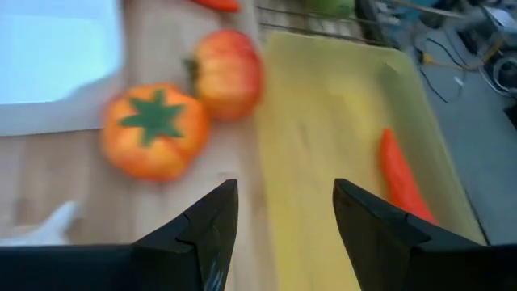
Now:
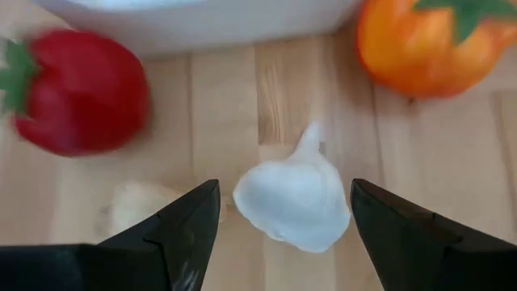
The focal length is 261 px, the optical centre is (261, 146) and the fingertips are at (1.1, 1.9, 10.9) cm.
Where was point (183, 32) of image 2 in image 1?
out of view
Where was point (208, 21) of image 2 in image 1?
out of view
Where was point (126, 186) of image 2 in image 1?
out of view
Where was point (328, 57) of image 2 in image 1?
[94, 149]
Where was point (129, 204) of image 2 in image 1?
out of view
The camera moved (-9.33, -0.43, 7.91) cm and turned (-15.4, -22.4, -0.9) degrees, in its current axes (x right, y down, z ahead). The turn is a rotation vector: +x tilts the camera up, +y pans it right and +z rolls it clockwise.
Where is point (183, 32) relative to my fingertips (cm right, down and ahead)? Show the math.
Match in image 1: out of view, so can't triangulate
Estimated depth ≈ 14.6 cm
Right of the camera = (x - centre x) · depth / focal length = (183 - 261) · 14.6 / 261 = -4.4 cm
Down from the camera = (y - centre y) · depth / focal length = (32 - 146) · 14.6 / 261 = -6.4 cm
From the fingertips = (right, down, depth) - fingertips = (-4.4, -6.4, 14.6) - (1.1, 1.9, 10.9) = (-5.5, -8.3, 3.7) cm
Is that point where the fingertips would close? no
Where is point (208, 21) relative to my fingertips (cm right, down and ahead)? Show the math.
Match in image 1: out of view, so can't triangulate
Estimated depth ≈ 13.8 cm
Right of the camera = (x - centre x) · depth / focal length = (208 - 261) · 13.8 / 261 = -2.8 cm
Down from the camera = (y - centre y) · depth / focal length = (21 - 146) · 13.8 / 261 = -6.6 cm
From the fingertips = (right, down, depth) - fingertips = (-2.8, -6.6, 13.8) - (1.1, 1.9, 10.9) = (-3.9, -8.5, 2.9) cm
Is that point where the fingertips would close? no
